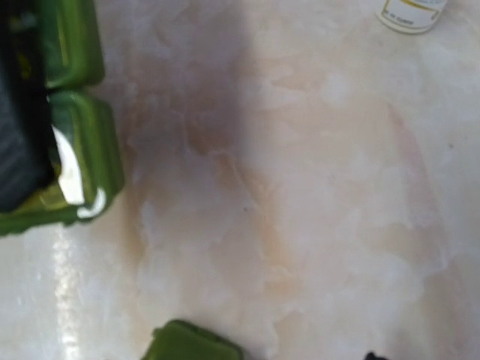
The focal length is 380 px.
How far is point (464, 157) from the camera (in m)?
0.144
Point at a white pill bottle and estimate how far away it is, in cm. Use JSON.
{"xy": [410, 16], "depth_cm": 15.5}
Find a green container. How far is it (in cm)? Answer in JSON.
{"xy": [67, 22], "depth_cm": 7.2}
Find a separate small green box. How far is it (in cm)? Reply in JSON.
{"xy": [87, 163], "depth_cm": 7.8}
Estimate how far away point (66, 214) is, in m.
0.080
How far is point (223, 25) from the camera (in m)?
0.169
